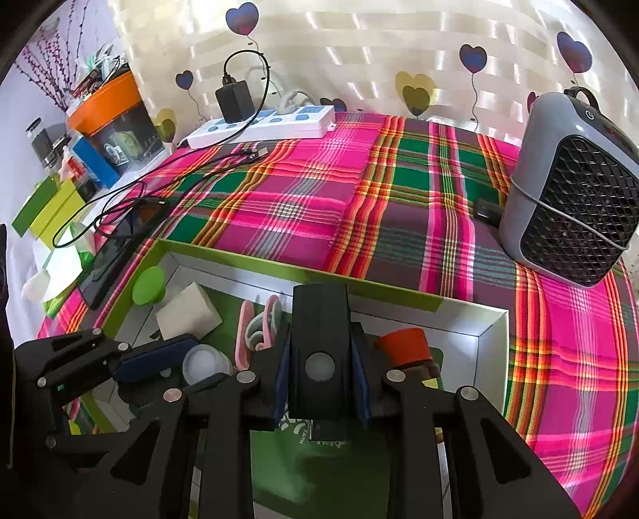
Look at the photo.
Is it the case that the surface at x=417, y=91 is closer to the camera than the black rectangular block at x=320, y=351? No.
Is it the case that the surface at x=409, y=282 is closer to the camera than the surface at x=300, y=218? Yes.
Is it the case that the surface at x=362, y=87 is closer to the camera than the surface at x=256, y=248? No.
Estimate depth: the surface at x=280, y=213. Roughly 20.5 cm from the viewpoint.
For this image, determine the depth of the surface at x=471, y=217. Close to 17.8 cm.
